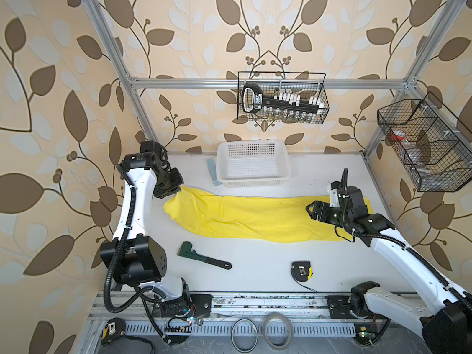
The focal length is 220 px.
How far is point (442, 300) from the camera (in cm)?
40.6
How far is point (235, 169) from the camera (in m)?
1.160
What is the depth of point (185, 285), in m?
0.695
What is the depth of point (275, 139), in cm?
119.2
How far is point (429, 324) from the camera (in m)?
0.425
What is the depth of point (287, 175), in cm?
100.5
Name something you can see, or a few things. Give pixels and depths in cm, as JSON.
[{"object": "black yellow tape measure", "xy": [302, 271], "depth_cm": 80.4}, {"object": "red capped item in basket", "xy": [397, 135], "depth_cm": 82.6}, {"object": "green pipe wrench", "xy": [186, 250], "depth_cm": 86.7}, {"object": "white perforated plastic basket", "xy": [238, 163], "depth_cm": 119.0}, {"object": "side black wire basket", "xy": [425, 136], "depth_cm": 81.7}]
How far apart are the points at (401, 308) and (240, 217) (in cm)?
61.8
